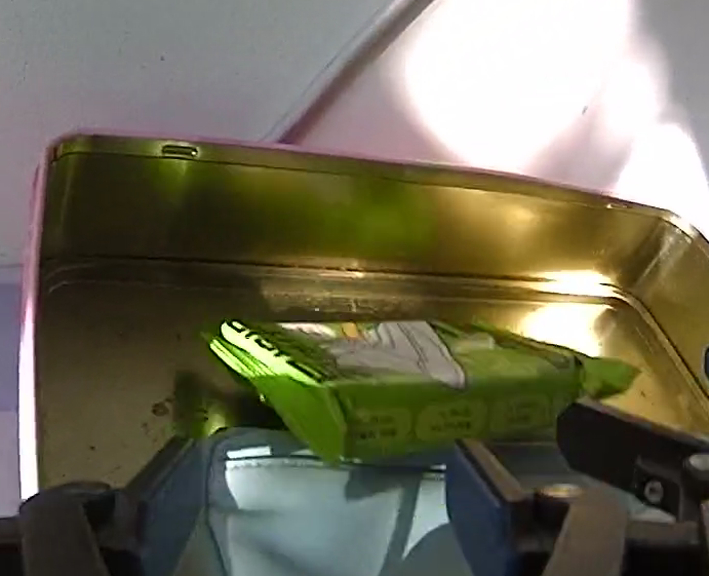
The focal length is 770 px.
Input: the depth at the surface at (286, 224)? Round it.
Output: about 30 cm
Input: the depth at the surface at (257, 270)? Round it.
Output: about 30 cm
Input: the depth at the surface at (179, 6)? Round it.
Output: about 24 cm
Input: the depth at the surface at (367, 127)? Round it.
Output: about 32 cm
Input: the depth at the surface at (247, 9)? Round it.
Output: about 25 cm
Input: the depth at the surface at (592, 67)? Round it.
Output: about 35 cm
